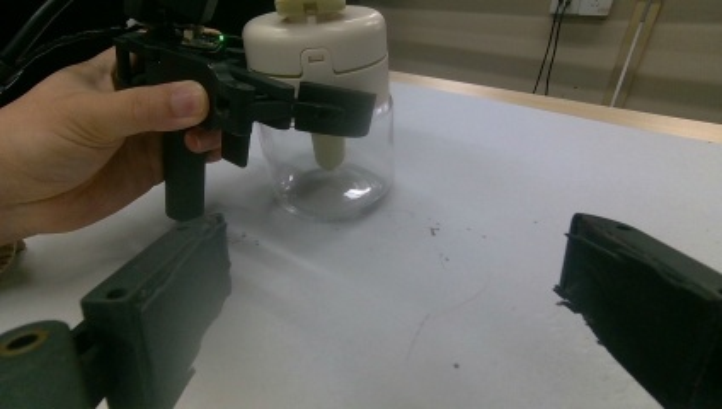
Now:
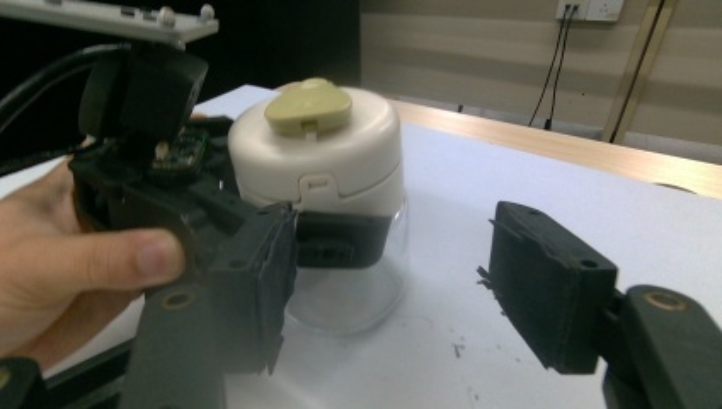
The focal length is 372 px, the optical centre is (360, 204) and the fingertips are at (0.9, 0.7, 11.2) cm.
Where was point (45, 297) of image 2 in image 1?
[96, 135]
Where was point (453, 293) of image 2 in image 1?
[433, 196]
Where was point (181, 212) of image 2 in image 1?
[207, 62]
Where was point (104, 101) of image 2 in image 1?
out of view
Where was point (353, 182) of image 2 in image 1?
[345, 60]
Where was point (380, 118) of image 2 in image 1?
[368, 17]
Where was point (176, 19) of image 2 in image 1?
out of view
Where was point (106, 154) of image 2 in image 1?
[144, 35]
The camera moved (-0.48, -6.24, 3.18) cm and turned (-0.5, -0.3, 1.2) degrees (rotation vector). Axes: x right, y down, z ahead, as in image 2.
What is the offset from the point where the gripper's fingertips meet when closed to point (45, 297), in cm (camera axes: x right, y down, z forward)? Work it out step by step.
In image 1: (96, 135)
Lens distortion: small
Without the rotation = (96, 135) rotated by (0.5, 0.3, -1.2) degrees = (97, 137)
Shift in y = 137 - 297 = -160 px
Pixels from centre = 137 - 204 = -67 px
Depth = (focal length * move down - pixels from centre * move ahead) / shift = (372 * (-6.24) - (-67) * 3.18) / (-160) = (-2321.28 - (-213.06)) / (-160) = -2108.22 / (-160) = 13.2 cm
Right of the camera ≈ -11.3 cm
Down from the camera ≈ 3.4 cm
From the fingertips = (right, down, depth) - fingertips = (-11.3, 3.4, 13.2) - (0.9, 0.7, 11.2) = (-12.2, 2.7, 2.0) cm
Would closing now pinch that exact spot? no
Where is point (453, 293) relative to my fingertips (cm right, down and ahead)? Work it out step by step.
In image 1: (433, 196)
Lens distortion: small
Without the rotation = (433, 196) rotated by (0.5, 0.3, -1.2) degrees = (435, 191)
Shift in y = 191 - 293 = -102 px
Pixels from centre = 191 - 204 = -13 px
Depth = (focal length * move down - pixels from centre * move ahead) / shift = (372 * (-6.24) - (-13) * 3.18) / (-102) = (-2321.28 - (-41.34)) / (-102) = -2279.94 / (-102) = 22.4 cm
Right of the camera = (x - centre x) * depth / focal length = (453 - 360) * 22.4 / 372 = 5.6 cm
Down from the camera = (y - centre y) * depth / focal length = (293 - 204) * 22.4 / 372 = 5.4 cm
From the fingertips = (right, down, depth) - fingertips = (5.6, 5.4, 22.4) - (0.9, 0.7, 11.2) = (4.7, 4.7, 11.2) cm
Would closing now pinch that exact spot? no
